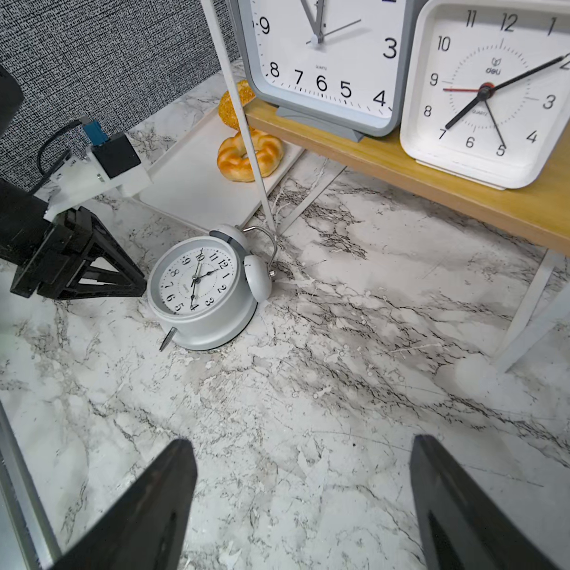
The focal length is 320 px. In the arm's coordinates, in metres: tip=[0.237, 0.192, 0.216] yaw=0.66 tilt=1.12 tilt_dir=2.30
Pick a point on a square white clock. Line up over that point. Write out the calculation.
Square white clock: pixel (505, 58)
Spot straight below the gripper: (337, 508)
Error right in the picture ≈ 0.107 m
Error up in the picture ≈ 0.167 m
Picture right, in the arm's axes = (cos(yaw), sin(yaw)) = (cos(0.66), sin(0.66)) = (0.790, 0.613)
Picture up, in the arm's axes = (-sin(yaw), cos(yaw)) = (-0.613, 0.790)
Move = error right · picture right + error up · picture up = 0.107 · (0.790, 0.613) + 0.167 · (-0.613, 0.790) = (-0.018, 0.198) m
Target = tip + move = (0.237, 0.192) + (-0.018, 0.198) = (0.219, 0.390) m
Length of the move = √((-0.018)² + 0.198²) = 0.199 m
Already lined up (within 0.02 m)? 0.199 ≥ 0.02, so no
